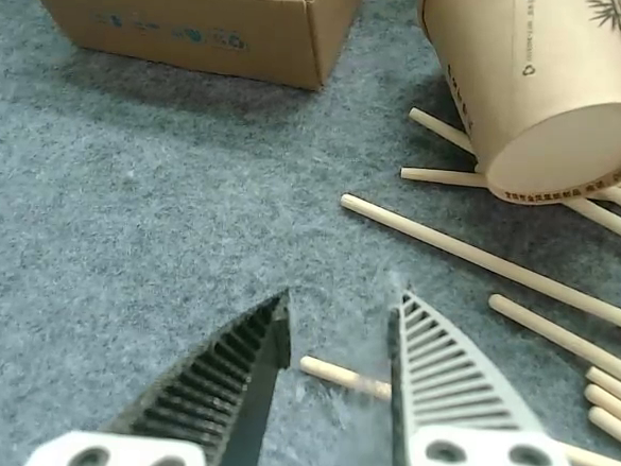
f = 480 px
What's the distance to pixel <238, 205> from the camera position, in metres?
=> 0.211 metres
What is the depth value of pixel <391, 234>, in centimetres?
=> 19.5 centimetres
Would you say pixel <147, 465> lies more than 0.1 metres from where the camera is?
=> no
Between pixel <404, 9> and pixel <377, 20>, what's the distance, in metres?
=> 0.016 metres
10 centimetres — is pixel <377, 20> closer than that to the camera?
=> no
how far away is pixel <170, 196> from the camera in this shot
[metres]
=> 0.218 metres
